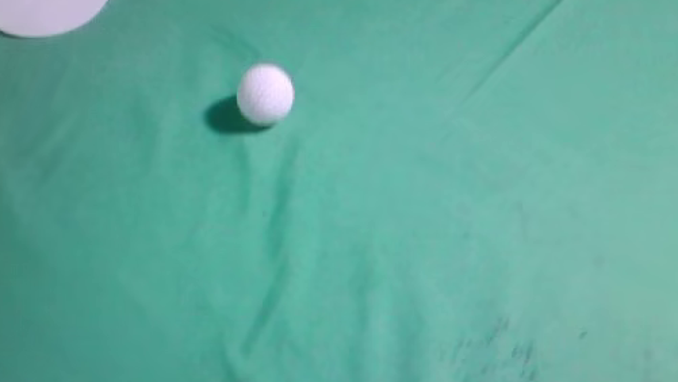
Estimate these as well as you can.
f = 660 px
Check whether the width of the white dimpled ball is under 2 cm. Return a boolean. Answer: False
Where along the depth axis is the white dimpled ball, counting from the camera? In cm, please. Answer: 46.1 cm.
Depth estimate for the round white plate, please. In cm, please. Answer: 57.8 cm.
